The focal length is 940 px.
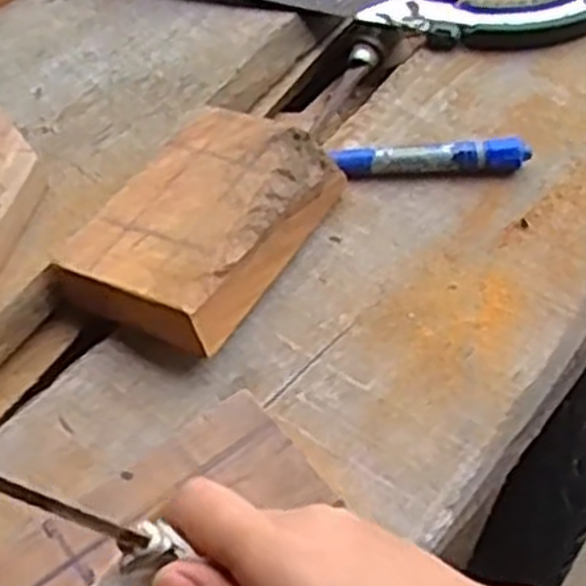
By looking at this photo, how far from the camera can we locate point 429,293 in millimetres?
559

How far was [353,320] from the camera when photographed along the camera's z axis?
552 mm

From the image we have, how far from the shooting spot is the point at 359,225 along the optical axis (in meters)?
0.590

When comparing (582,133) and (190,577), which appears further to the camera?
(582,133)

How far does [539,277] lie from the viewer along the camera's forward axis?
561mm

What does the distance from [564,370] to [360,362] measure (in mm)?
118

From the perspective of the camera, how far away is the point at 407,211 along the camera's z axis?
0.596 meters

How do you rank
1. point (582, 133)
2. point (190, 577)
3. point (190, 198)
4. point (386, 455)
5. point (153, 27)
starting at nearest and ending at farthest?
point (190, 577) → point (386, 455) → point (190, 198) → point (582, 133) → point (153, 27)

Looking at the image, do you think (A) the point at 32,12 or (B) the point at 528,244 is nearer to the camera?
(B) the point at 528,244

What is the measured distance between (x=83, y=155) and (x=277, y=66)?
0.159 metres

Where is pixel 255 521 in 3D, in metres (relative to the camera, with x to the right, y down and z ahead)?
(-0.012, 0.075, 0.313)

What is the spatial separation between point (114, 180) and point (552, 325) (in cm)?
28.4

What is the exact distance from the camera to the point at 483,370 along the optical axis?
527 millimetres

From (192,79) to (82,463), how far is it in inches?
11.06

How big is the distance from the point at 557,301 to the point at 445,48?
0.732 ft

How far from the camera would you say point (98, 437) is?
520 mm

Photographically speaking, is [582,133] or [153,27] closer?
[582,133]

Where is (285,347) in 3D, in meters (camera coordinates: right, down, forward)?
(-0.004, 0.031, 0.543)

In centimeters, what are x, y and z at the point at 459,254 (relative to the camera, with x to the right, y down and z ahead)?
(10.4, -2.4, 57.5)

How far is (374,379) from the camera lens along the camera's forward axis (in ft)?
1.732

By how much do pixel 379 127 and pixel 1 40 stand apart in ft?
0.945

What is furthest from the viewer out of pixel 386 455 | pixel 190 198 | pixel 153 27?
pixel 153 27

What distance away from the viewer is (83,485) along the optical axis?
506 mm
